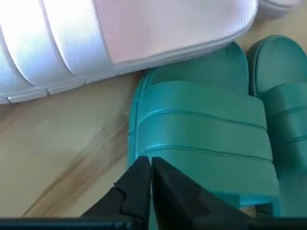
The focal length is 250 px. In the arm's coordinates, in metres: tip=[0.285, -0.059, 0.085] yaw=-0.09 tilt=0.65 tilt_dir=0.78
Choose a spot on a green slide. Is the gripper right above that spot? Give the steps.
Green slide: at (202, 129)
Where the gripper would land: (93, 163)
Error right in the picture: about 0.057 m
Error up in the picture: about 0.022 m
Picture right, in the arm's axes = (cos(yaw), sin(yaw)) = (cos(-0.09), sin(-0.09)) = (0.996, -0.090)
Picture up, in the arm's axes = (-sin(yaw), cos(yaw)) = (0.090, 0.996)
Move = error right * picture right + error up * picture up = 0.057 * (0.996, -0.090) + 0.022 * (0.090, 0.996) = (0.059, 0.017) m
New position = tip + move = (0.285, -0.059) + (0.059, 0.017) = (0.344, -0.042) m
Distance to move = sqrt(0.059^2 + 0.017^2) = 0.061 m
Lined up (within 0.02 m)? 0.061 >= 0.02, so no
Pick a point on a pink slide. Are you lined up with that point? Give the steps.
Pink slide: at (73, 30)
Where the gripper would land: (93, 163)
Error right in the picture: about -0.030 m
Error up in the picture: about 0.070 m
Picture right, in the arm's axes = (cos(yaw), sin(yaw)) = (cos(-0.09), sin(-0.09)) = (0.996, -0.090)
Picture up, in the arm's axes = (-sin(yaw), cos(yaw)) = (0.090, 0.996)
Move = error right * picture right + error up * picture up = -0.030 * (0.996, -0.090) + 0.070 * (0.090, 0.996) = (-0.024, 0.072) m
New position = tip + move = (0.285, -0.059) + (-0.024, 0.072) = (0.261, 0.013) m
Distance to move = sqrt((-0.024)^2 + 0.072^2) = 0.076 m
Lined up (within 0.02 m)? 0.076 >= 0.02, so no
